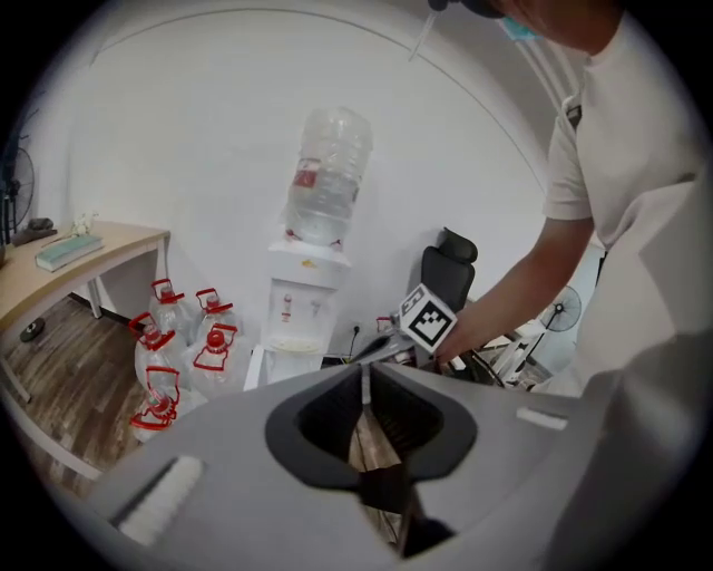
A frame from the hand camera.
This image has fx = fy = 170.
Am I right that the dispenser at (x=301, y=301) is closer to the camera than point (x=374, y=294), or not? (Y/N) -> Y.
Could you tell me how far apart the dispenser at (x=301, y=301) and point (x=419, y=273) really are, in meters? -> 0.747 meters.
How far do you reckon point (x=449, y=177) is from point (x=259, y=148), in meters? -> 1.026 meters.
Estimate the distance from the camera to point (x=467, y=280). In meters, please. -> 1.040 meters.
Tell me the distance from the viewpoint to point (x=259, y=148). In meters, please. -> 0.567 meters.
Relative to point (x=433, y=313), how far back does point (x=449, y=177) sit, in meters? -> 0.613 meters.
